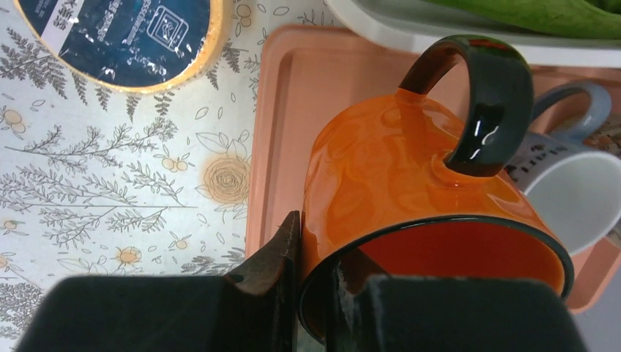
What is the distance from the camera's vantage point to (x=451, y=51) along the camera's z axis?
0.10 m

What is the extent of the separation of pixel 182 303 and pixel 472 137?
0.250ft

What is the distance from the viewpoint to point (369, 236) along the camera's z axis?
0.285ft

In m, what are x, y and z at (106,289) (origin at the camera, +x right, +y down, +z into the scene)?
(-0.022, 0.012, 0.033)

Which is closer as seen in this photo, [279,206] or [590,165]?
[590,165]

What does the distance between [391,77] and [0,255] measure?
0.35 metres

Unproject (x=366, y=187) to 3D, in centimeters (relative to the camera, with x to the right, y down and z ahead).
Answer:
(1.7, 0.2, 10.0)

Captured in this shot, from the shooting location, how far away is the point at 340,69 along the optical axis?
0.698 feet

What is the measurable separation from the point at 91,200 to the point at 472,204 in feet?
0.91

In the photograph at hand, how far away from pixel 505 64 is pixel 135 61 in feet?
0.60

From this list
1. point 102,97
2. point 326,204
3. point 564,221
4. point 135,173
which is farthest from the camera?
point 135,173

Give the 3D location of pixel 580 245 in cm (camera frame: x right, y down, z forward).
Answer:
(16.0, 3.9, 18.7)

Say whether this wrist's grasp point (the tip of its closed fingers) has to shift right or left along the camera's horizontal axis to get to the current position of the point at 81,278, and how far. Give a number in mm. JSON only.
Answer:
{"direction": "left", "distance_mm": 25}

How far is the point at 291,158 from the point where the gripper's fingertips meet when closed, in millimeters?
96

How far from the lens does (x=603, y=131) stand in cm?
21.3

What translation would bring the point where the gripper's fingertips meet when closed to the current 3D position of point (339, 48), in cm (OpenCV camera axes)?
(1.6, -9.6, 3.9)

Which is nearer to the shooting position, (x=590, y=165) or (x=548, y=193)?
(x=590, y=165)

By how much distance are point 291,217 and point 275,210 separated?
4.90 inches

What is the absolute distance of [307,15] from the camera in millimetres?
212

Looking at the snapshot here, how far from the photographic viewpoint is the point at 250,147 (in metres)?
0.25

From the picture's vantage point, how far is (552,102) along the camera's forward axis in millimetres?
195

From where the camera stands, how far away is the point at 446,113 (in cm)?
12.6

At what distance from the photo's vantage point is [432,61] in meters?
0.11

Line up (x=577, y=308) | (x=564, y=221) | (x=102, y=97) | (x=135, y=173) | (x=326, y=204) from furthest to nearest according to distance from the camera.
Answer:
(x=577, y=308), (x=135, y=173), (x=102, y=97), (x=564, y=221), (x=326, y=204)

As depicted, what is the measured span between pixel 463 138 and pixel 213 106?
0.626ft

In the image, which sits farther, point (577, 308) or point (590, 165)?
point (577, 308)

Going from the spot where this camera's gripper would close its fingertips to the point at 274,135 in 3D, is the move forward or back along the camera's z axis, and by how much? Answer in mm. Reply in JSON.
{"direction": "forward", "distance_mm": 71}
